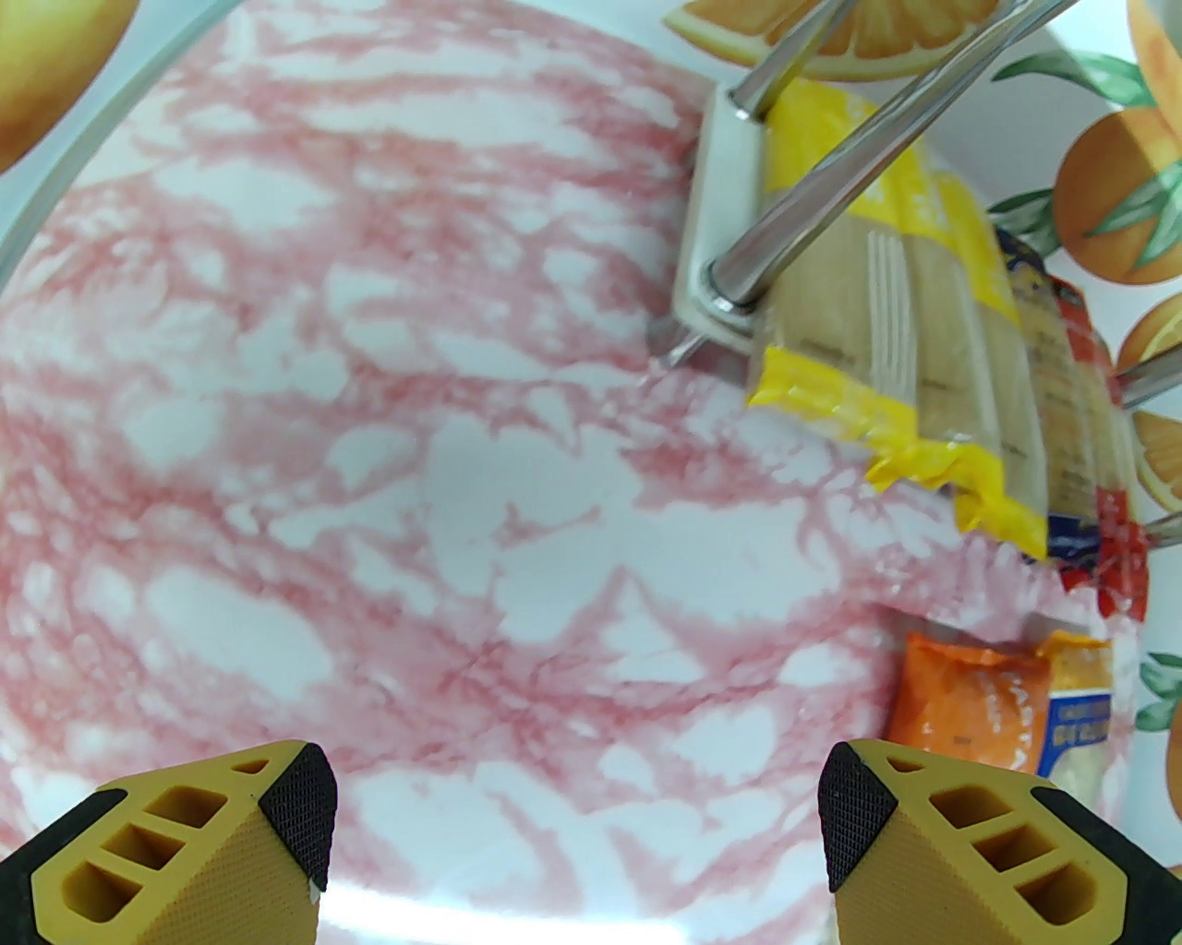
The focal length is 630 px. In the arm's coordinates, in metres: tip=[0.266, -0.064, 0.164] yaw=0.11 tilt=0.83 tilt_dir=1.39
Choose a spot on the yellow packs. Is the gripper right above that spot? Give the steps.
Yellow packs: pixel (886, 369)
Going straight down, the gripper lands at: (423, 707)
Error right in the image: about 0.174 m
Error up in the image: about 0.133 m
Image right, in the arm's axes = (cos(yaw), sin(yaw)) = (cos(0.11), sin(0.11)) = (0.994, 0.110)
Image up, in the arm's axes = (-sin(yaw), cos(yaw)) = (-0.110, 0.994)
Move = error right * image right + error up * image up = 0.174 * (0.994, 0.110) + 0.133 * (-0.110, 0.994) = (0.158, 0.151) m
New position = tip + move = (0.266, -0.064) + (0.158, 0.151) = (0.424, 0.087) m
Distance to move = sqrt(0.158^2 + 0.151^2) = 0.219 m
Lined up (within 0.02 m)? 0.219 >= 0.02, so no
